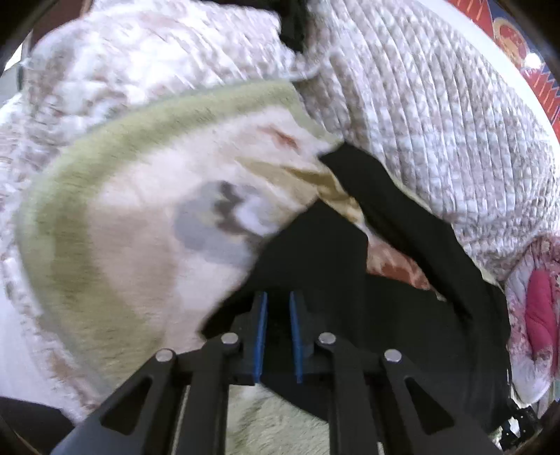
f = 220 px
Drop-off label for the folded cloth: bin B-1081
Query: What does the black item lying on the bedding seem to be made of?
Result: It seems to be made of soft fabric.
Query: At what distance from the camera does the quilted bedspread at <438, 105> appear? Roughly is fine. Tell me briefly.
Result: I'd say 12 in.
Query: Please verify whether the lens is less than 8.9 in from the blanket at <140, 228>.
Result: Yep.
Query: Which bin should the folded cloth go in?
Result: The folded cloth should go in bin B-1081.
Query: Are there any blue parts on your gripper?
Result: Yes, there are blue strips on the gripper fingers.
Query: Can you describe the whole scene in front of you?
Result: A dark piece of cloth, possibly a garment, is spread out over rumpled patterned bedding. The bedding has pale, floral and green-edged areas, with a white textured quilted part behind. Black gripper fingers with blue strips reach in from the bottom of the view.
